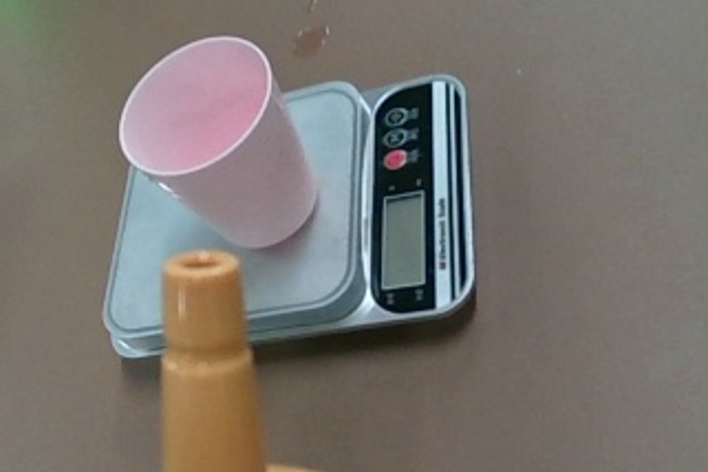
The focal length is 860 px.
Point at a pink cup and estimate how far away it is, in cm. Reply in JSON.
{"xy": [204, 126], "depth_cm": 42.8}
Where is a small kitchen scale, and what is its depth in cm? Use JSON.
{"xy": [380, 256], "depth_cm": 42.5}
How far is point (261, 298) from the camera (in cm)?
42.3
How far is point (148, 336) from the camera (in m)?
0.443
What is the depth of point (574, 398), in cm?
37.5
